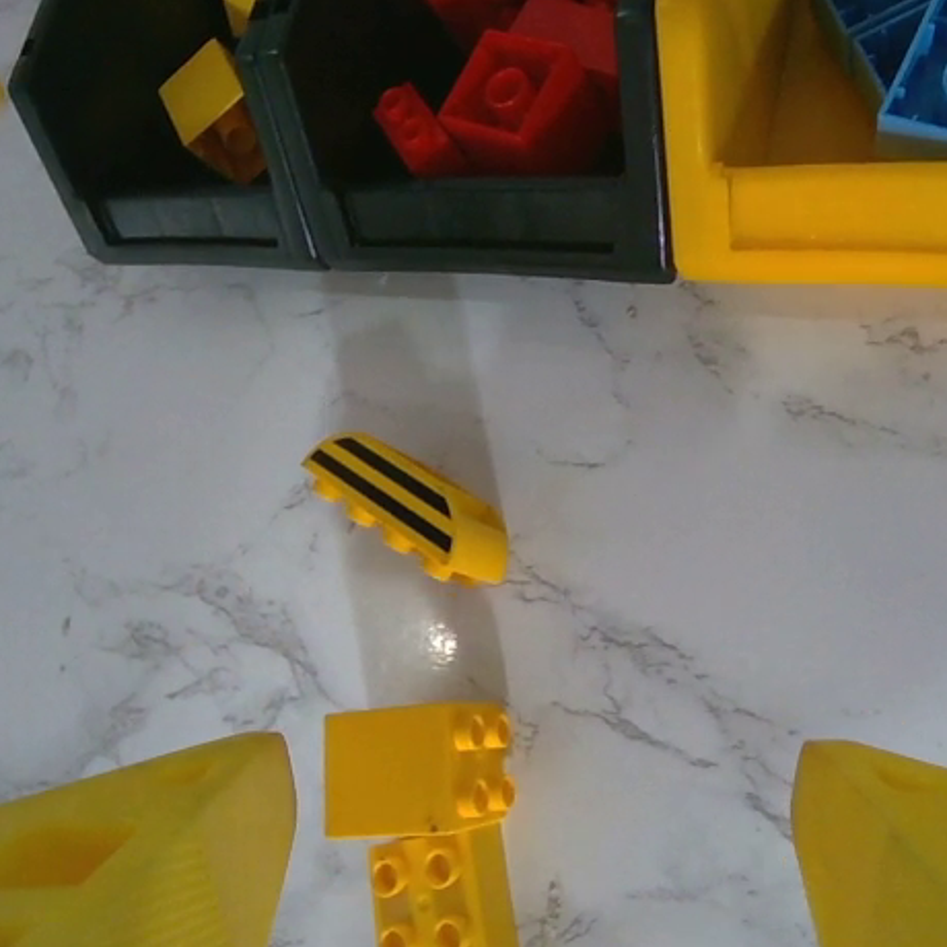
The distance from the fingertips to the plain lego at [421, 775] is 122 millimetres.
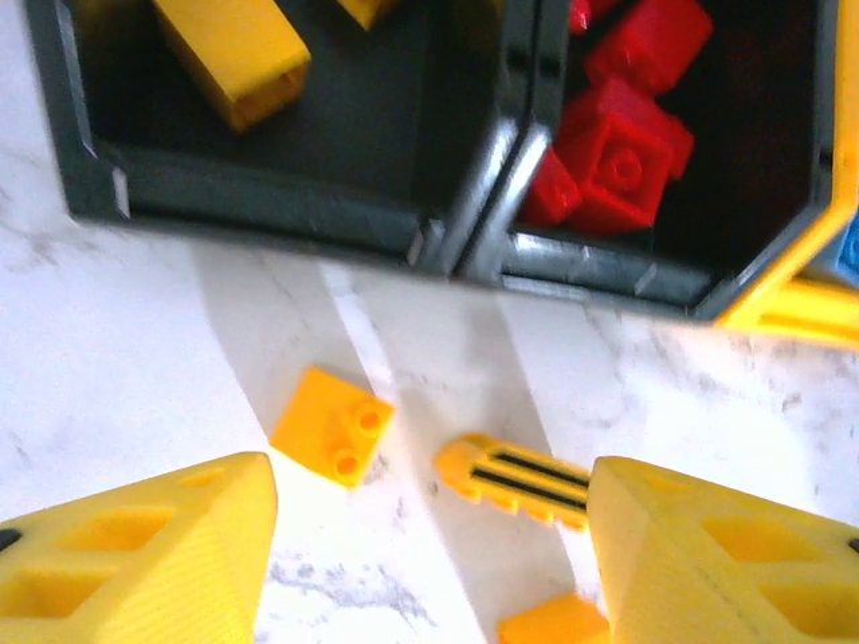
The distance from the fingertips to the small brick is 91 millimetres.
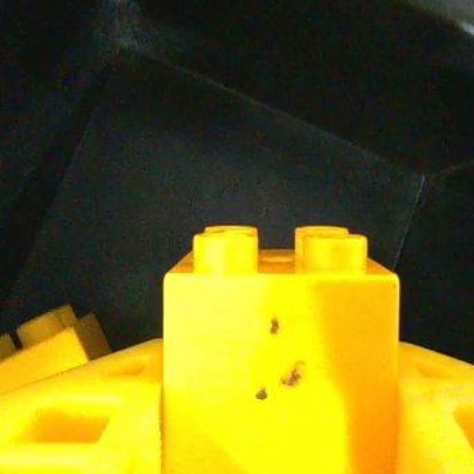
The distance from the fingertips to the upright yellow brick at [280, 344] is 24 millimetres.
